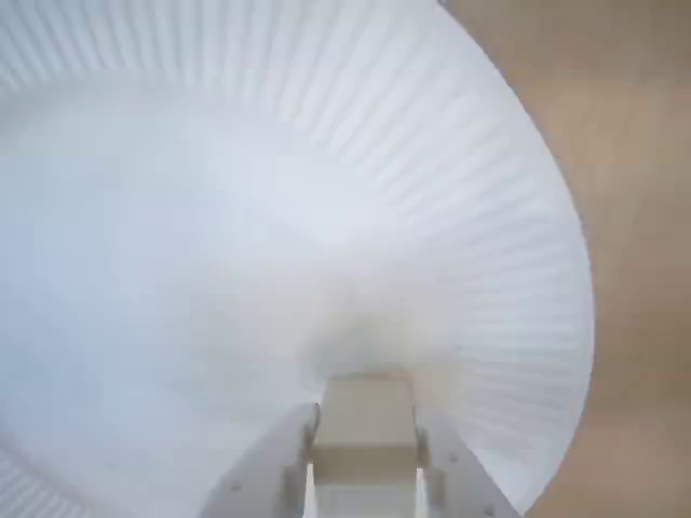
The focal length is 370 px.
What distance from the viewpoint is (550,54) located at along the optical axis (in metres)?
0.092

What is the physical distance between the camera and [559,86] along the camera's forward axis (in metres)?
0.094

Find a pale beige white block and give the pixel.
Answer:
(365, 437)

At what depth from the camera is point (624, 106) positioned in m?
0.095

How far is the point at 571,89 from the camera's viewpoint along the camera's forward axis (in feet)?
0.309

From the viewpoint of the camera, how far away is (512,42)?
9.2 cm

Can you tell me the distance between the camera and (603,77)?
93mm
